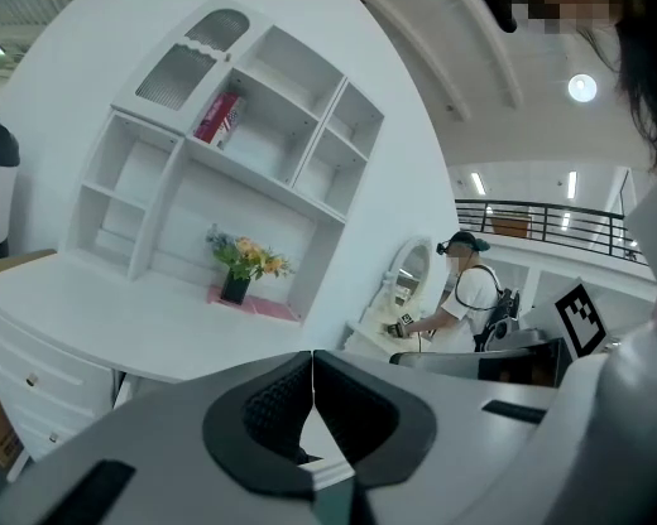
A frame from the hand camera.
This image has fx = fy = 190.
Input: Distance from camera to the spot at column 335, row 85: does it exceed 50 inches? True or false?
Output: false
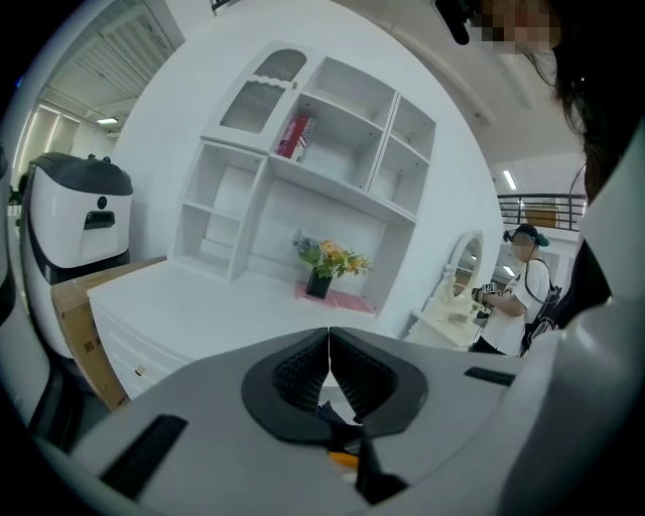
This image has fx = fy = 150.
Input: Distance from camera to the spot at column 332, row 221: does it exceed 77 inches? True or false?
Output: false
